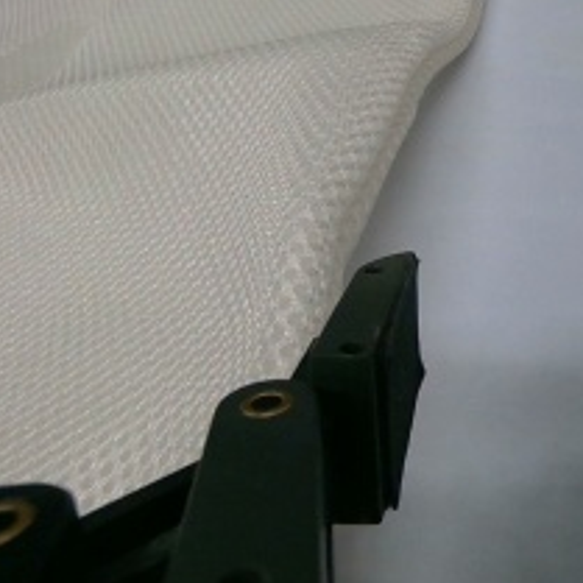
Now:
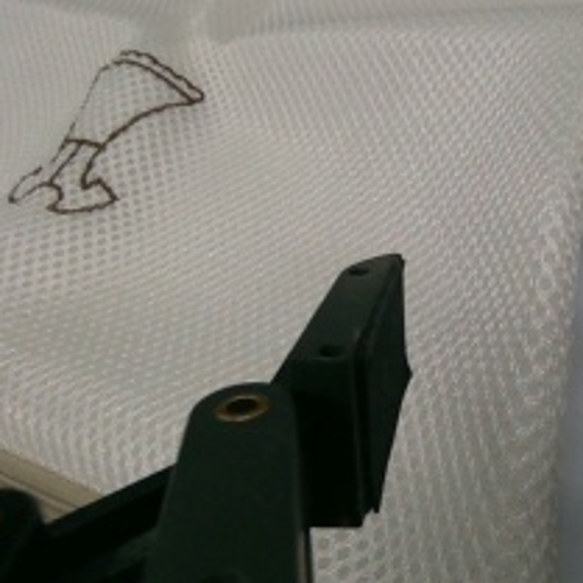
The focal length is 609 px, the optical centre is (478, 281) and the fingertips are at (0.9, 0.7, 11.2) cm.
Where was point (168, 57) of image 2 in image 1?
out of view
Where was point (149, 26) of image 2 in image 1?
out of view
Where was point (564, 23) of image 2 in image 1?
[330, 45]
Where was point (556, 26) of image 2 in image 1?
[321, 49]
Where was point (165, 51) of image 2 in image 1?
out of view
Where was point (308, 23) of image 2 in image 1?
[80, 80]
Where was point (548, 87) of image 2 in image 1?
[307, 107]
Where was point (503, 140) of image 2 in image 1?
[267, 167]
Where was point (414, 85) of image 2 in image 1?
[186, 126]
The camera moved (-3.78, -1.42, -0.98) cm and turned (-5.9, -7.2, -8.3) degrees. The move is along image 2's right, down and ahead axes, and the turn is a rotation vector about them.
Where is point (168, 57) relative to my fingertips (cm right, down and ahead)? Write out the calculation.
Match in image 1: out of view, so can't triangulate
Estimated depth: about 24.8 cm
Right of the camera: about -12.8 cm
Down from the camera: about -9.2 cm
Offset = (right, down, depth) - fingertips = (-12.8, -9.2, 24.8) - (0.9, 0.7, 11.2) = (-13.7, -9.9, 13.6) cm
If I closed now, would that point be between the fingertips? no
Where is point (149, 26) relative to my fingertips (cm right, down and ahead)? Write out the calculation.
Match in image 1: out of view, so can't triangulate
Estimated depth: about 25.9 cm
Right of the camera: about -14.2 cm
Down from the camera: about -11.0 cm
Offset = (right, down, depth) - fingertips = (-14.2, -11.0, 25.9) - (0.9, 0.7, 11.2) = (-15.1, -11.7, 14.7) cm
If I closed now, would that point be between the fingertips? no
